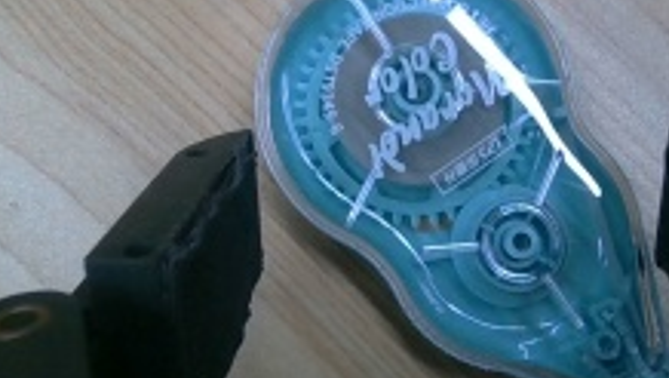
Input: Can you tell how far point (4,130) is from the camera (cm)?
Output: Roughly 12.5cm from the viewpoint.
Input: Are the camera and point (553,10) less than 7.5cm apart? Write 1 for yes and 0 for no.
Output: 0
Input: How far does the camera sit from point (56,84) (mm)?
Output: It's about 125mm away.
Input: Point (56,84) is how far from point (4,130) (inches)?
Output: Roughly 0.5in in a straight line.
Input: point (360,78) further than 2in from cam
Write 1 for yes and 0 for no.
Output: 1
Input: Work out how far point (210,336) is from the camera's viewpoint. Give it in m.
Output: 0.078m, roughly.
